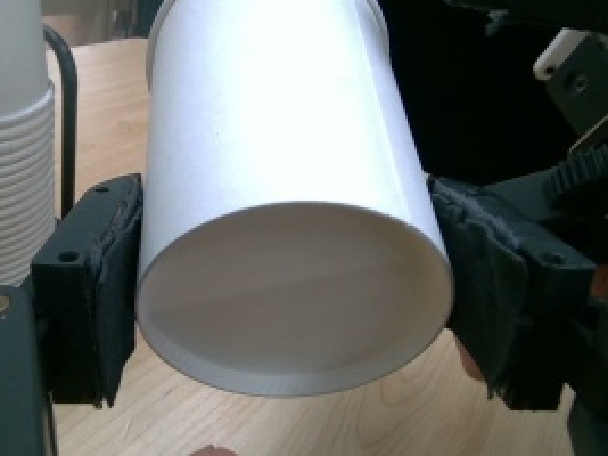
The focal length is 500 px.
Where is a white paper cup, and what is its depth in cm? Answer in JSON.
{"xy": [297, 281], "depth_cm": 8.6}
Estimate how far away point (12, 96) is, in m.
0.192
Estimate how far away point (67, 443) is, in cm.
20.3
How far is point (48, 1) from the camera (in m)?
1.663
